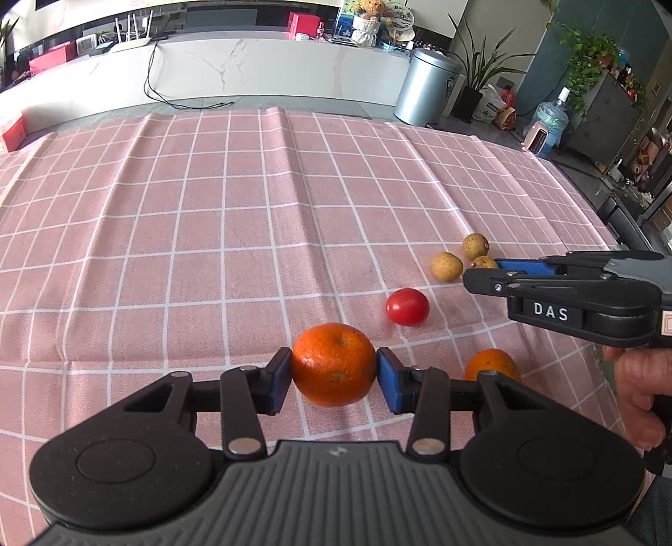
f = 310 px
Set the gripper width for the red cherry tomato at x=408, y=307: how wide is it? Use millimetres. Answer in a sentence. The true width of the red cherry tomato at x=408, y=307 is 31 mm.
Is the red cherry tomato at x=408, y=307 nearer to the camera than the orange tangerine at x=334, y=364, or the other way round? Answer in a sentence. Between the orange tangerine at x=334, y=364 and the red cherry tomato at x=408, y=307, the one more in the foreground is the orange tangerine.
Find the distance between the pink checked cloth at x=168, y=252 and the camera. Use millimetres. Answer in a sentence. From where the picture was taken, the pink checked cloth at x=168, y=252 is about 212 mm away.
